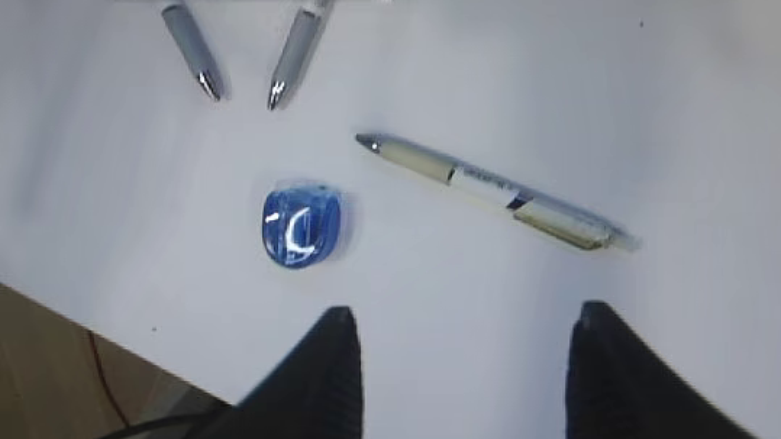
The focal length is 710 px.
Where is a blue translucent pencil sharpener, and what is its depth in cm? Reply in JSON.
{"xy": [300, 228], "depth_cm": 35.9}
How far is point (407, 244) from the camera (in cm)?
36.7
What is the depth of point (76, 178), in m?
0.405
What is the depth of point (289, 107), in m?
0.379
